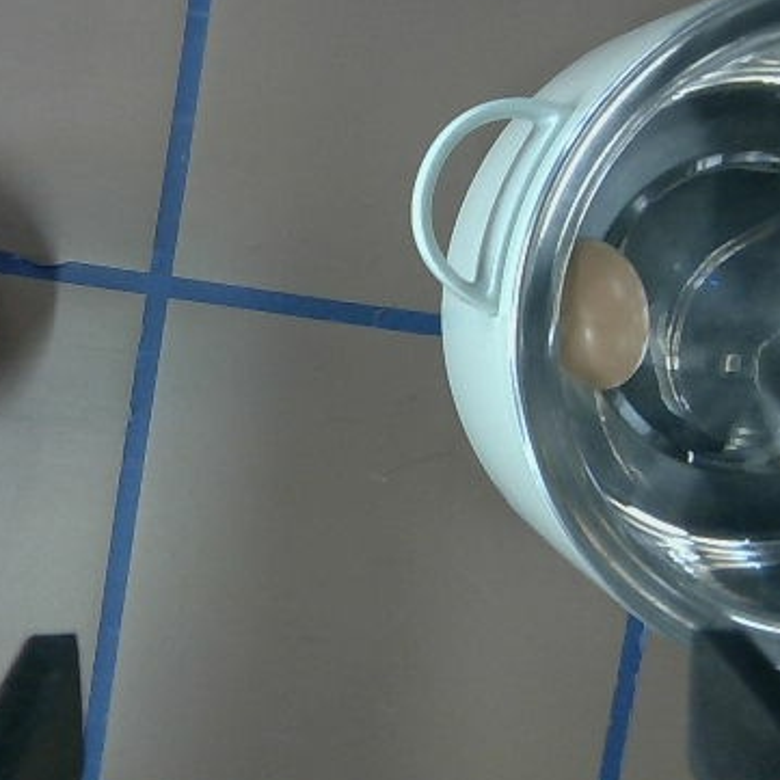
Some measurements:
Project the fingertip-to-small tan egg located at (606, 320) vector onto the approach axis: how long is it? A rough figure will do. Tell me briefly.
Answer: About 222 millimetres along the axis.
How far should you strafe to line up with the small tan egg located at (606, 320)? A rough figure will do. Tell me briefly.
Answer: It's 103 millimetres right.
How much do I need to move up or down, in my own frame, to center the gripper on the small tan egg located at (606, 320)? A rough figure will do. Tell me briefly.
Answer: Move 25 millimetres up.
